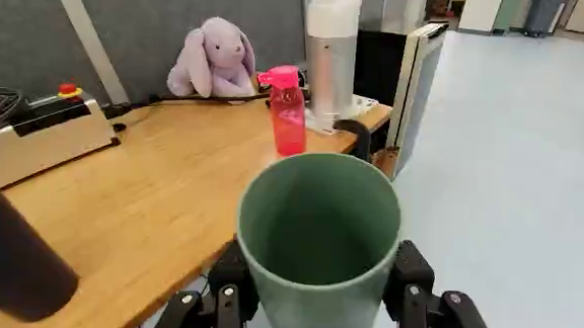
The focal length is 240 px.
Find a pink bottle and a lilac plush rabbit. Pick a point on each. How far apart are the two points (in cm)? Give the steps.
Pink bottle: at (286, 115), depth ≈ 46.3 cm
Lilac plush rabbit: at (215, 58), depth ≈ 63.1 cm
Offset in the image plane ≈ 29.1 cm
Depth offset = 63.1 - 46.3 = 16.8 cm
Straight-line distance = √(offset in the image plane² + depth offset²) = √(29.1² + 16.8²) = 33.6 cm
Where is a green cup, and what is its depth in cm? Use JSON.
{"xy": [319, 269], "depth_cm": 19.3}
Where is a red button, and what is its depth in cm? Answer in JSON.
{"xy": [68, 89], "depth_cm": 49.5}
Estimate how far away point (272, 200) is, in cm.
13.7
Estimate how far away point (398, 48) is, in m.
1.093
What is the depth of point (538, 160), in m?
1.710
